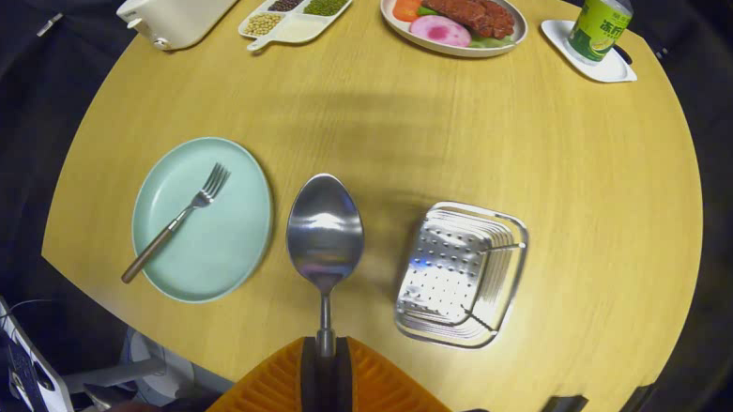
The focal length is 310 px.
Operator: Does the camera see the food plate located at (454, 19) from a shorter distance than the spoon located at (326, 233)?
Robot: nope
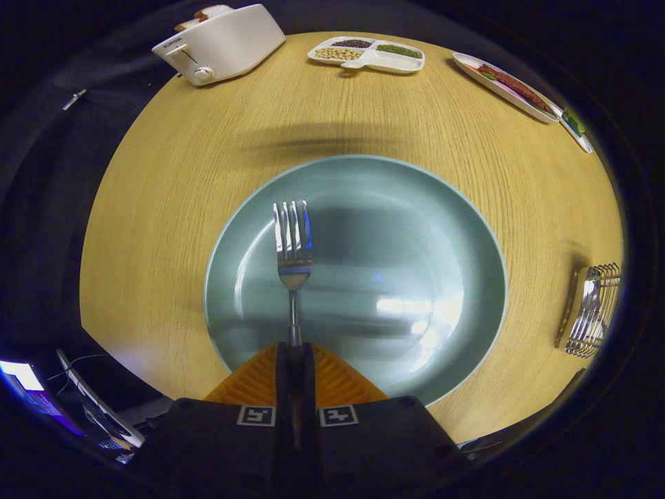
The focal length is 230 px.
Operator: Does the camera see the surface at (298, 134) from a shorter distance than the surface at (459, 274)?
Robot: nope
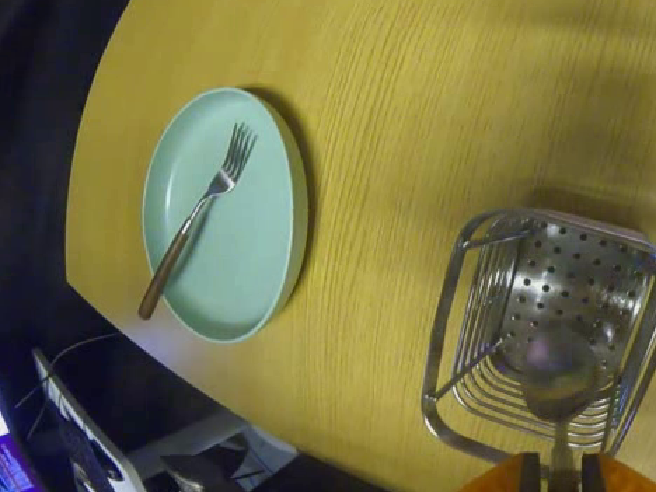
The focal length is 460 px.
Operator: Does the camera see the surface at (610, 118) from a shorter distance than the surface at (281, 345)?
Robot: yep
